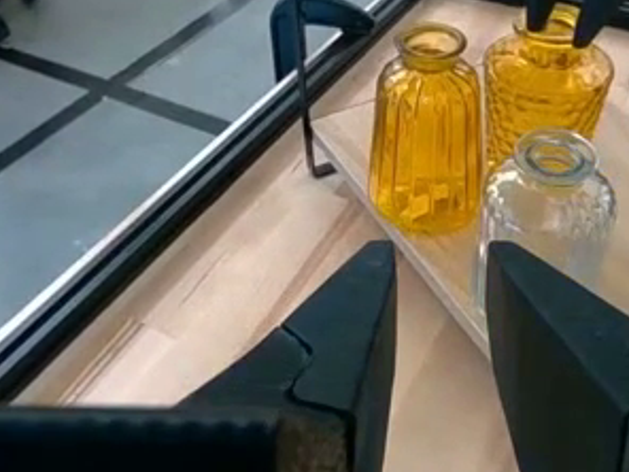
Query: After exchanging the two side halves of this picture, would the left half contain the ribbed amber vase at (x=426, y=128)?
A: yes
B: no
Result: A: yes
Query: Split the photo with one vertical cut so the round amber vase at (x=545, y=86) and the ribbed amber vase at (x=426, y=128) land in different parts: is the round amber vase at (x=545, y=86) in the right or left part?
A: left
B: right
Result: B: right
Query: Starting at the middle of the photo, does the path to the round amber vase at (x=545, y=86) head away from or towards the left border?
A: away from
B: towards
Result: A: away from
